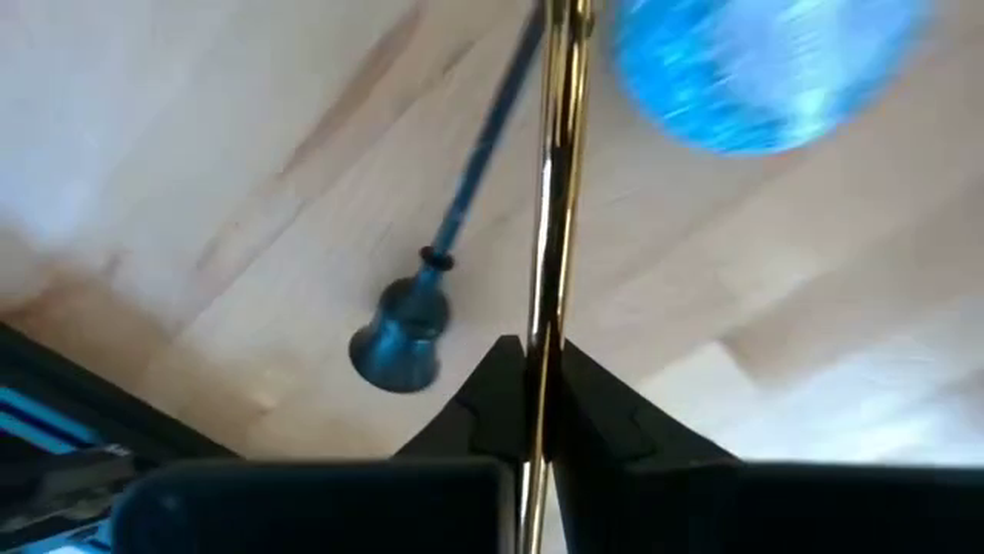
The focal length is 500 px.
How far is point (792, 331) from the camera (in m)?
0.196
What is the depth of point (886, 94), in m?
0.152
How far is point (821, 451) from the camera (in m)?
0.233
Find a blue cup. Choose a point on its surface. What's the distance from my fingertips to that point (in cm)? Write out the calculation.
Where the fingertips would meet: pixel (538, 359), depth ≈ 10.9 cm
Blue cup: pixel (763, 70), depth ≈ 10.6 cm
Ahead = object depth - fingertip depth = 10.6 - 10.9 = -0.3 cm
Right of the fingertips ≈ 4.8 cm
Down from the fingertips ≈ -6.2 cm
Straight-line distance = √(ahead² + right² + down²) = √((-0.3)² + 4.8² + (-6.2)²) = 7.8 cm
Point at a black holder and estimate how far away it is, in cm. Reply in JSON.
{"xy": [403, 334], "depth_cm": 16.7}
